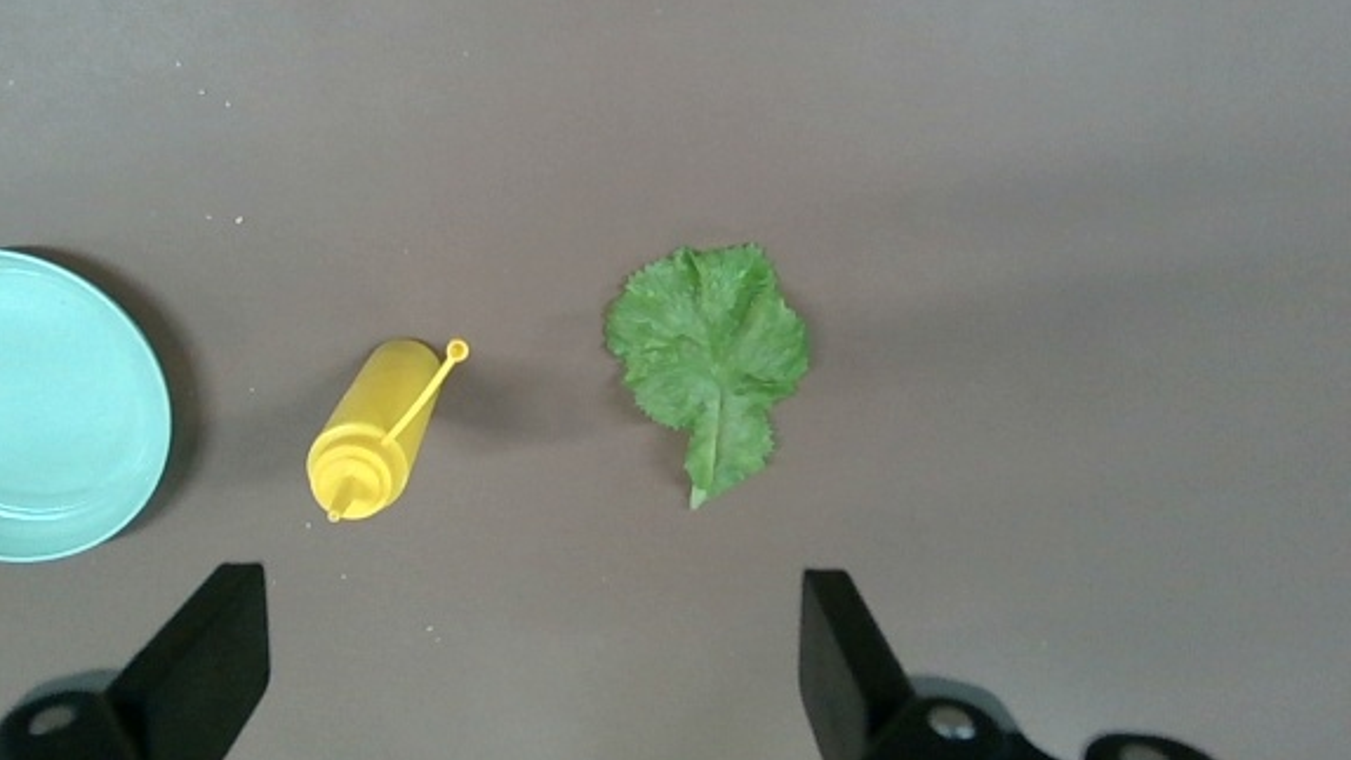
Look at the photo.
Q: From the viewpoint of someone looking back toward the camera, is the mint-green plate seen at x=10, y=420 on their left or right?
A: right
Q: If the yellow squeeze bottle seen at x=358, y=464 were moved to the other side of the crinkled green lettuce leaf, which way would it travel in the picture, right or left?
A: right
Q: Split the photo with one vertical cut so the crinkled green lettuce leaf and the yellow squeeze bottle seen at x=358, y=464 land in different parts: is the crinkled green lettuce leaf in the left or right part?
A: right
